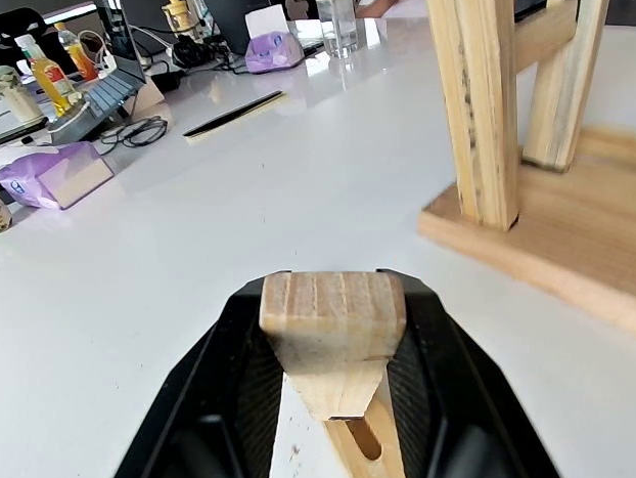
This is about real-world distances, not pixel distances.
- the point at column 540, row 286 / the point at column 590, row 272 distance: 29 mm
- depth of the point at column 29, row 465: 190 mm
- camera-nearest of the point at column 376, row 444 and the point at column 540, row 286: the point at column 376, row 444
